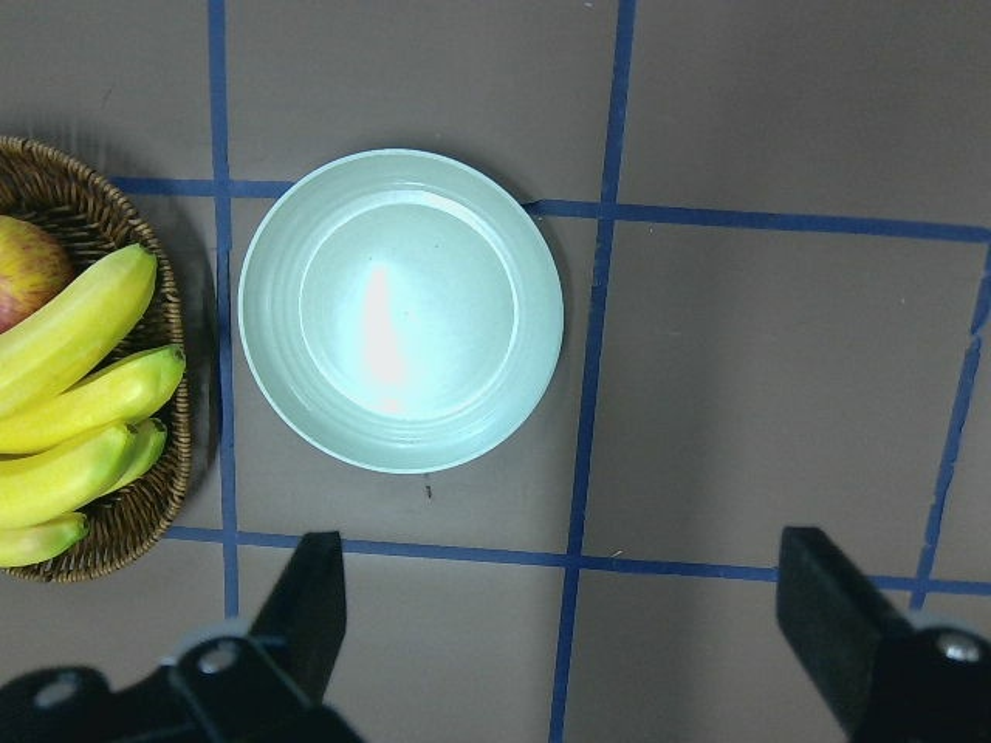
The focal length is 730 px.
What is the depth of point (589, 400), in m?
0.47
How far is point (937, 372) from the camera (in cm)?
46.1
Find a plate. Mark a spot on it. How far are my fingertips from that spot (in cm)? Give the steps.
Where the fingertips would meet: pixel (560, 544), depth ≈ 15.9 cm
Plate: pixel (400, 308), depth ≈ 45.4 cm
Forward = object depth - fingertip depth = 45.4 - 15.9 = 29.5 cm
Right of the fingertips ≈ -7.9 cm
Down from the fingertips ≈ -7.6 cm
Straight-line distance = √(forward² + right² + down²) = √(29.5² + (-7.9)² + (-7.6)²) = 31.5 cm
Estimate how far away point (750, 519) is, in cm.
48.9
